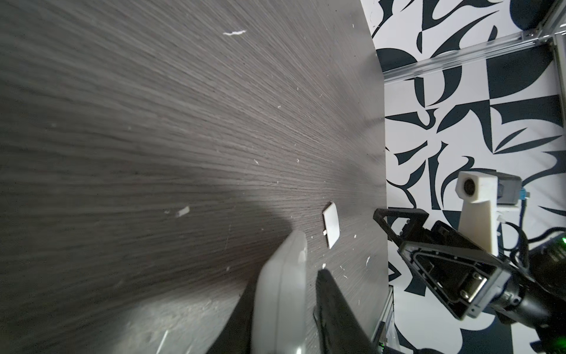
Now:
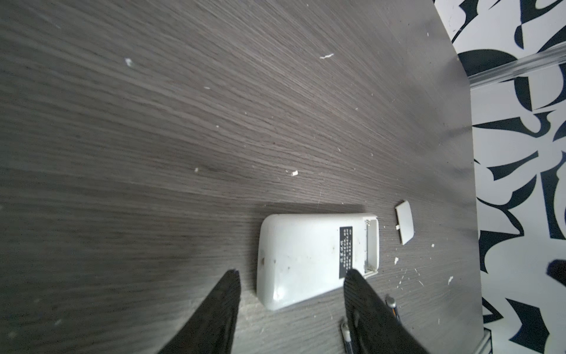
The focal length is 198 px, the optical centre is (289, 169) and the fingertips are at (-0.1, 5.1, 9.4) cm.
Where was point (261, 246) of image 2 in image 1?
out of view
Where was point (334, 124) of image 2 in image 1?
[248, 129]
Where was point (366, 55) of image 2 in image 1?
[290, 39]
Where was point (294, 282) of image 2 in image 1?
out of view
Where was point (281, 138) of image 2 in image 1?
[152, 162]
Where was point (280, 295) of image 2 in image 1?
out of view
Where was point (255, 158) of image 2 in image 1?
[91, 208]
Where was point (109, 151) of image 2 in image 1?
out of view
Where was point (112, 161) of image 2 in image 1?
out of view
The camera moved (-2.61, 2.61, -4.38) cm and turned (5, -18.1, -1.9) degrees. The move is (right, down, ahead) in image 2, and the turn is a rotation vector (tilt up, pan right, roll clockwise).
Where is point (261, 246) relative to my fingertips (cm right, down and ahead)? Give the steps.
Match in image 1: out of view, so can't triangulate
Depth by eye ≈ 12.7 cm
Right of the camera ≈ -1.8 cm
Down from the camera ≈ 4.7 cm
From the fingertips = (right, down, depth) − fingertips = (-1.8, 4.7, 12.7) − (-0.1, 5.1, 9.4) = (-1.7, -0.4, 3.3) cm
Between the fingers? no
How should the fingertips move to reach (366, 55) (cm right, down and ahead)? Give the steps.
Match in image 1: (290, 39)
Lens distortion: small
Corrected for the turn = (290, 39) rotated by (-5, 18.1, 1.9) degrees = (357, 57)
Disparity in x = 357 − 366 = -9 px, too small to triangulate
Depth by eye ≈ 24.1 cm
Right of the camera ≈ 9.3 cm
Down from the camera ≈ -12.9 cm
From the fingertips = (right, down, depth) − fingertips = (9.3, -12.9, 24.1) − (-0.1, 5.1, 9.4) = (9.4, -18.0, 14.7) cm
Between the fingers? no
